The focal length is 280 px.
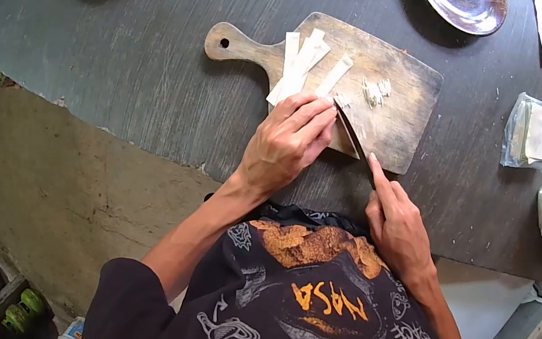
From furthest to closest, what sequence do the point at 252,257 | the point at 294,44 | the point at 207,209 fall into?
the point at 207,209 → the point at 294,44 → the point at 252,257

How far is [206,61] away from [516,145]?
20.92 inches

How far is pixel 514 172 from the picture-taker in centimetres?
38.9

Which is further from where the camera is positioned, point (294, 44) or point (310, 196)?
point (310, 196)

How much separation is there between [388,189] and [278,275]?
0.172m

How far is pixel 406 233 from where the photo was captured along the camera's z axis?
1.014 ft

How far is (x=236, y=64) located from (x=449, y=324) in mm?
488

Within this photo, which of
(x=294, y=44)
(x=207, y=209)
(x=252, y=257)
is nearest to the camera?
(x=252, y=257)

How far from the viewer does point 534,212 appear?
16.18 inches

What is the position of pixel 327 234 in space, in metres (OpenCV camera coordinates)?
(0.065, 0.076, 0.316)

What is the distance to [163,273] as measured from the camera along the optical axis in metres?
0.354

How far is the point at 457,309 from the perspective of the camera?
1.941ft

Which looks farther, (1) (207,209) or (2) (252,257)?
(1) (207,209)

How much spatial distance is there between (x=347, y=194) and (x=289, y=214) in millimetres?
90

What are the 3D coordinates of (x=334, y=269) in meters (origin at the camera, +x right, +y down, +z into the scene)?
(0.059, 0.096, 0.252)

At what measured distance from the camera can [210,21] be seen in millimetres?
330

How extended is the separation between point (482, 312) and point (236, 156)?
86.8 centimetres

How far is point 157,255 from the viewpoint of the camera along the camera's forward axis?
1.163ft

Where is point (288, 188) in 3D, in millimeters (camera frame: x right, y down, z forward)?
(24, 27, 391)

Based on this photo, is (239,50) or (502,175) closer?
(239,50)

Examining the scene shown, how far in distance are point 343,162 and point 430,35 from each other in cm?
23.5

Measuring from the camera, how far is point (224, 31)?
1.059 feet

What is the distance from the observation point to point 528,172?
392 mm
